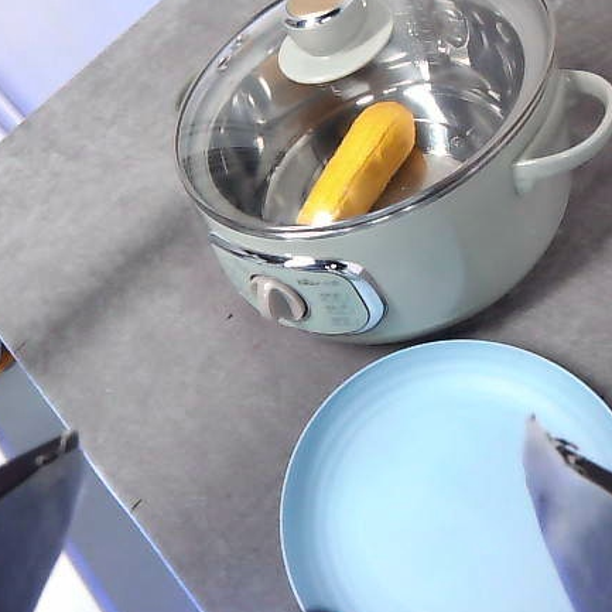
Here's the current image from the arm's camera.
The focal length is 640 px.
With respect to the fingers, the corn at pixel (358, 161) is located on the right.
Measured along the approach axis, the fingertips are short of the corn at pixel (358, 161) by 32.4 cm.
